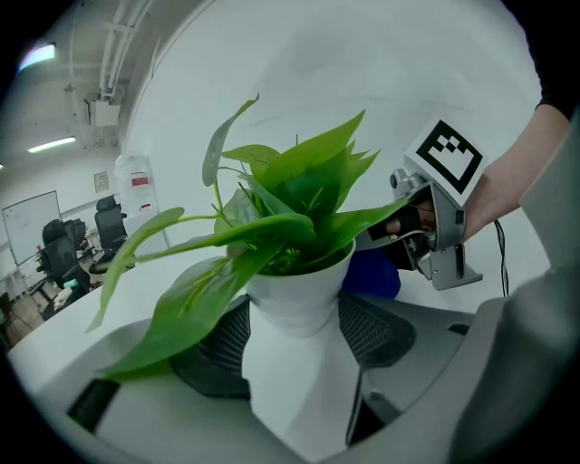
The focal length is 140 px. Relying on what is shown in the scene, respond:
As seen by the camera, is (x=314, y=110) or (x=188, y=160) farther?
(x=188, y=160)

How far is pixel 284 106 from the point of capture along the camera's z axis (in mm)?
264

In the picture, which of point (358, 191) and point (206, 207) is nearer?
point (358, 191)

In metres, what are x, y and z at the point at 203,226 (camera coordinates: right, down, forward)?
(-0.392, -0.020, 0.550)

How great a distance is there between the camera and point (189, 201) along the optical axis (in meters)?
0.552

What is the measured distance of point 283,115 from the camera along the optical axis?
0.895ft

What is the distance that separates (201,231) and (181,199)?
223 mm

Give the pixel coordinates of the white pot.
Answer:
(304, 290)

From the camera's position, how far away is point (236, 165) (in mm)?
372

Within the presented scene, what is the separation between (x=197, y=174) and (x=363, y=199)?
600mm

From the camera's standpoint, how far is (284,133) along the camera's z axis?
28.8cm

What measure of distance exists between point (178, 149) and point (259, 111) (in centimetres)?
52.0

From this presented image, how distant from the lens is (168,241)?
87.6 centimetres

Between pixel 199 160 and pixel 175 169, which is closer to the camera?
pixel 199 160

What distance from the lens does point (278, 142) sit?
30.1 cm

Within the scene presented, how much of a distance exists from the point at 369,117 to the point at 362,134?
1.60 inches

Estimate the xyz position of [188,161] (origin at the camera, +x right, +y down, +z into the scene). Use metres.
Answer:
(-0.456, -0.305, 0.482)

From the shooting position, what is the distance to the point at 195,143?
0.431 metres
